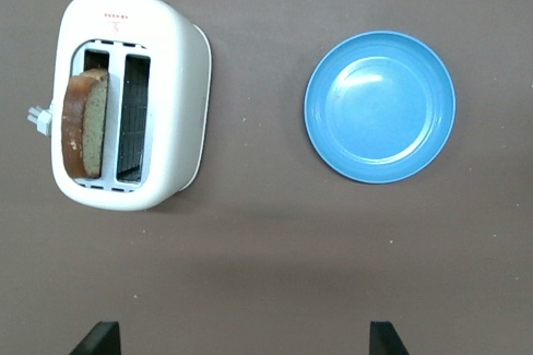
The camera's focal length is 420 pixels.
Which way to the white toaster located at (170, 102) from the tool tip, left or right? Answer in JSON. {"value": "left"}
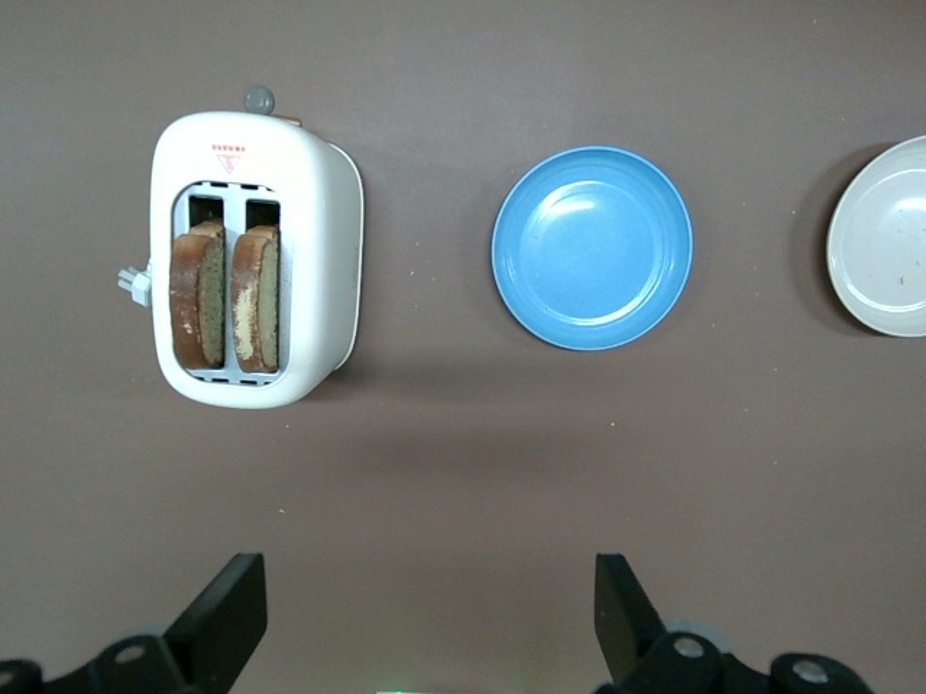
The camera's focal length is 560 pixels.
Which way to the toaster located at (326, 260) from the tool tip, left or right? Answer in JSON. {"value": "left"}
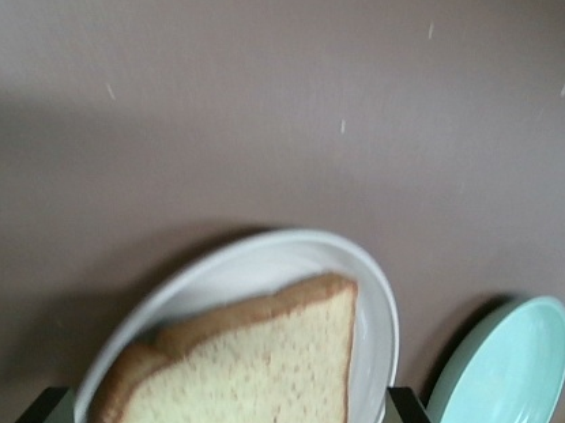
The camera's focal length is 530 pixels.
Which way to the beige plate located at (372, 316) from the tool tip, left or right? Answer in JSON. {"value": "right"}
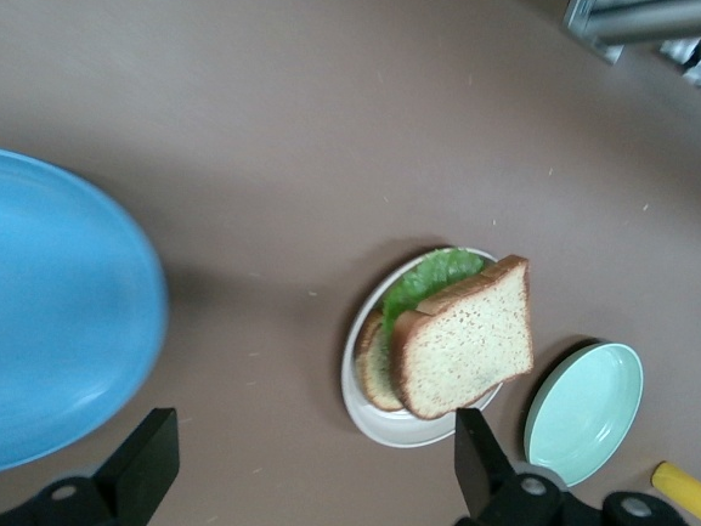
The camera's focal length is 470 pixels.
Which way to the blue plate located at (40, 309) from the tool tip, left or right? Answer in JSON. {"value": "left"}
